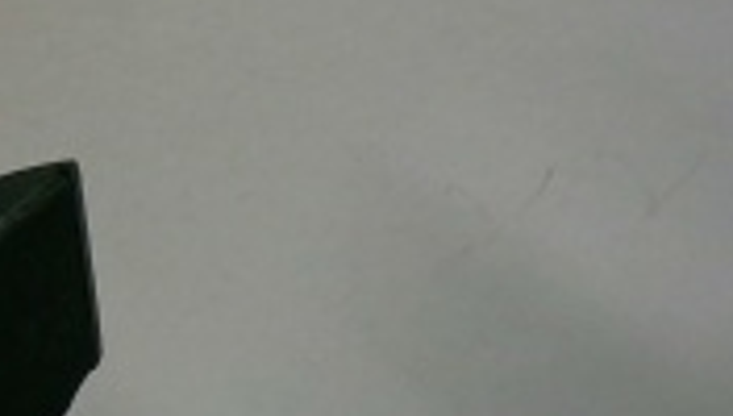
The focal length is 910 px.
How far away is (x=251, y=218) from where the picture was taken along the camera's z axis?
0.167m

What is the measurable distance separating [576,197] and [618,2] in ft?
0.147

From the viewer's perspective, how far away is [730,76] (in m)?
0.154

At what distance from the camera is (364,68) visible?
0.585 ft

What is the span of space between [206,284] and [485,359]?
0.052 metres

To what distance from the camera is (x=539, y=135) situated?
6.26 inches

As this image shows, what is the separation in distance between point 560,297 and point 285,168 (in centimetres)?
5.8

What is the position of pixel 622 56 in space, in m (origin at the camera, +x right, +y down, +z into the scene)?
(0.048, -0.028, 0.163)

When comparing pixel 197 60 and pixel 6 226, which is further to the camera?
pixel 197 60

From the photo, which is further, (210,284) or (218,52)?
(218,52)

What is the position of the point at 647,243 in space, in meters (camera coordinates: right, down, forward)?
(0.045, 0.006, 0.143)

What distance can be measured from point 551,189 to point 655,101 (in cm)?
2.5

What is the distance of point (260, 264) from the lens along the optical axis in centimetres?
16.1

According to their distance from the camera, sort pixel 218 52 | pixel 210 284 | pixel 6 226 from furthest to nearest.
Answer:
pixel 218 52
pixel 210 284
pixel 6 226

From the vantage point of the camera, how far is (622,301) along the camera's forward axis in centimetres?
13.9

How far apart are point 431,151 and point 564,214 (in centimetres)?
2.8

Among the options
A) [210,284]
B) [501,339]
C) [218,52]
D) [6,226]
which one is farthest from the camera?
[218,52]

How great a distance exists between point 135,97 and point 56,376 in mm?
111

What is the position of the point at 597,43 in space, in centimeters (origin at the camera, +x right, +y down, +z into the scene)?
(4.4, -3.1, 16.6)

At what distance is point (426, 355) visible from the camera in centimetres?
14.3

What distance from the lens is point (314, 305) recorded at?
0.505ft

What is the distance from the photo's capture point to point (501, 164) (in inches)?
6.22
